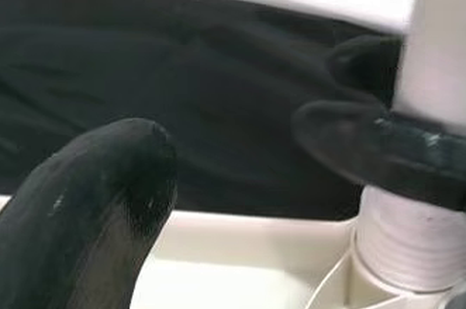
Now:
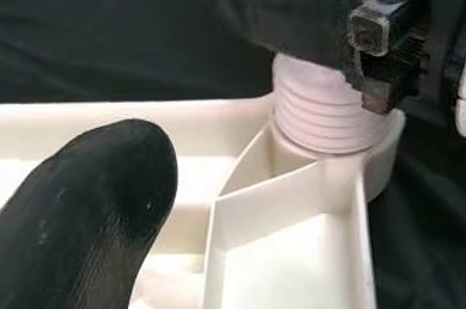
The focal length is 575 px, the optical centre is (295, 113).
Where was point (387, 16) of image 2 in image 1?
moved
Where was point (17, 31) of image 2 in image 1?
[74, 106]
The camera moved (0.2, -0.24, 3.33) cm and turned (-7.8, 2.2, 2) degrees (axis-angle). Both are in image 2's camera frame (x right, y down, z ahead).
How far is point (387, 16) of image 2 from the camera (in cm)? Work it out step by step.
In image 1: it moved, so can't triangulate
Depth by eye ≈ 15.3 cm
